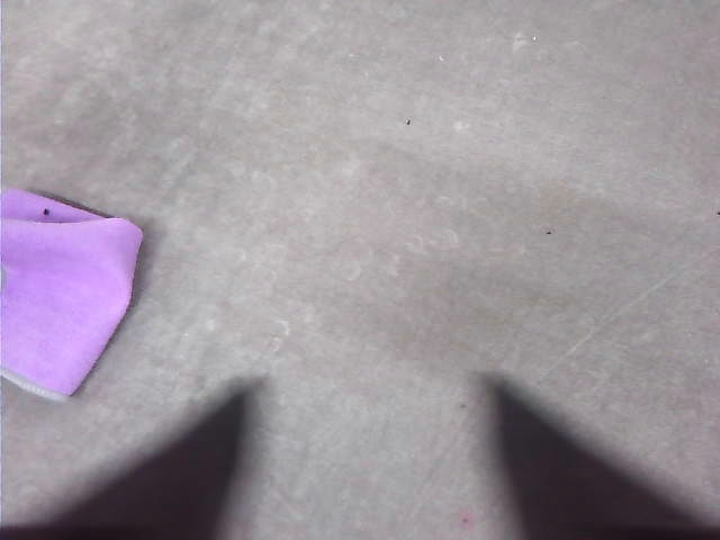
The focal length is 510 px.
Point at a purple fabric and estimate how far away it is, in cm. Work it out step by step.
Location: (69, 258)
Edge pixels: (38, 386), (73, 208)
Size in pixels = √((73 - 38)² + (386 - 208)²) = 181 px
Physical size ≈ 12.4 cm
Depth = focal length · physical size / size in pixels = 510 · 12.4 / 181 = 34.9 cm
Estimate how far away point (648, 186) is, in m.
0.355
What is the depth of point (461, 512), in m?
0.297
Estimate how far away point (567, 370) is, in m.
0.318
